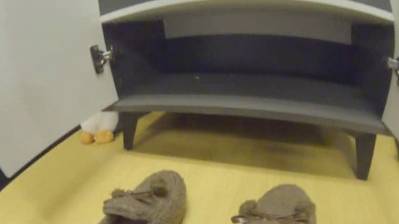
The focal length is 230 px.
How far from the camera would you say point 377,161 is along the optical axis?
0.354 metres

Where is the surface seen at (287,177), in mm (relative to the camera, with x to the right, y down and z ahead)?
(152, 120, 338)

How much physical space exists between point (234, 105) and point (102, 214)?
0.290 m

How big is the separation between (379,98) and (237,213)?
31.2 cm

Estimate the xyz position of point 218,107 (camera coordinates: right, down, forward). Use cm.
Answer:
(2.9, -0.8, 33.2)

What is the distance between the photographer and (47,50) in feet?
0.855

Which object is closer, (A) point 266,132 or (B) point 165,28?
(A) point 266,132

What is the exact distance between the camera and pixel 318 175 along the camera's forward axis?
33.5cm

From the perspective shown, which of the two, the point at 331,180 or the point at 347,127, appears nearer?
the point at 347,127

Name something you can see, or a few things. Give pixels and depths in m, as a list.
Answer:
- small plush toy (98, 125): 0.529 m
- shoe cabinet (241, 100): 0.349 m

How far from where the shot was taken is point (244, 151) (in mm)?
424

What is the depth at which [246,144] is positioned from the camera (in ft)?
1.470

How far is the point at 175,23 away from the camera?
55.8 centimetres

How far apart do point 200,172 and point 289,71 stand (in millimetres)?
360

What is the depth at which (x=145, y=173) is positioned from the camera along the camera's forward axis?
1.282 feet

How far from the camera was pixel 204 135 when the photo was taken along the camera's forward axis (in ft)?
1.648

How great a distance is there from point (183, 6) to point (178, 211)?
0.350 m

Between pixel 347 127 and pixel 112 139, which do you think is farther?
pixel 112 139
